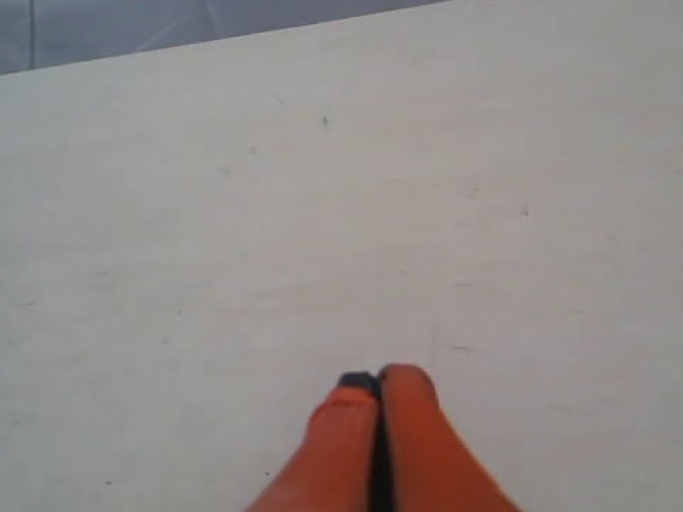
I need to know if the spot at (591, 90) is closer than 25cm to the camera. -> no
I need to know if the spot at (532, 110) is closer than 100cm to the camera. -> yes
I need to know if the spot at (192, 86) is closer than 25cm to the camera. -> no
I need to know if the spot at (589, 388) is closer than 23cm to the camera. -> no
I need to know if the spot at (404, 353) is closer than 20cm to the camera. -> no
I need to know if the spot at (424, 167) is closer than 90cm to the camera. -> yes
